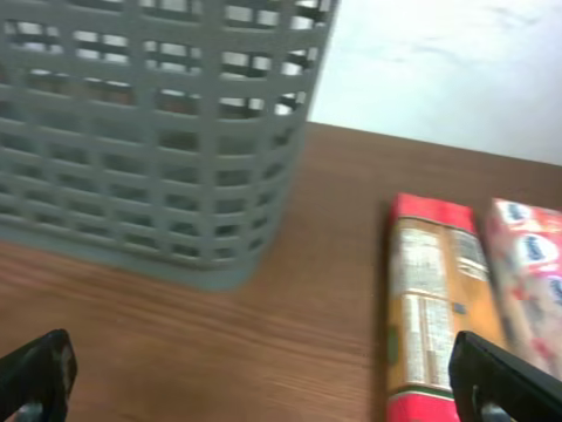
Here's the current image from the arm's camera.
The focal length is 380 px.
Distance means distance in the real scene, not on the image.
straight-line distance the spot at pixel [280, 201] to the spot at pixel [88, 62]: 0.149 meters.
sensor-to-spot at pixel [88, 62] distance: 0.184 meters.
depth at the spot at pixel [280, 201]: 0.277 meters.
